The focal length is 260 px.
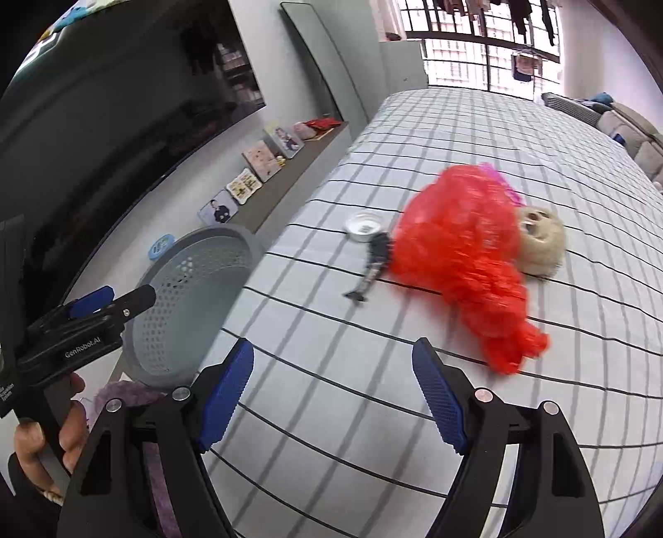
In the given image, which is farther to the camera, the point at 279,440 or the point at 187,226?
the point at 187,226

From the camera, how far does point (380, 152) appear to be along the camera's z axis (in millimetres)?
361

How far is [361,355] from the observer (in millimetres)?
175

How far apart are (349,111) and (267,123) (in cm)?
76.4

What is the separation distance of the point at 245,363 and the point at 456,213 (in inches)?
5.80

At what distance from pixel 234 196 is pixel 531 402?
3.872 feet

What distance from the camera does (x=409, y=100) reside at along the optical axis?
565 mm

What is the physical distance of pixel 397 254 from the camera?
0.193 meters

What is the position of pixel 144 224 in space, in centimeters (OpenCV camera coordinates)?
(-71.2, -21.8, 75.7)

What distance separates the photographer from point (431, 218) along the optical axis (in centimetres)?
16.1

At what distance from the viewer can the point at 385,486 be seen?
11.5 centimetres

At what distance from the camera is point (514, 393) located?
127mm

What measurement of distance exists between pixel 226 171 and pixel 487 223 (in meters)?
1.220

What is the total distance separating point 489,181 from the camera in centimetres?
14.5

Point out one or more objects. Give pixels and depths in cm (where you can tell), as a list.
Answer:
- crumpled red plastic bag (460, 257): 14.4 cm
- small white cap (365, 226): 25.8 cm
- pink scrap (507, 187)

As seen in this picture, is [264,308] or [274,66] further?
[274,66]

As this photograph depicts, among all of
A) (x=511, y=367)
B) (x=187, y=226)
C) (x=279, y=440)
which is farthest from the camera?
(x=187, y=226)

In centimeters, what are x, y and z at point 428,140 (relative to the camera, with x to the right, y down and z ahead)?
(16.5, -24.2, 36.7)
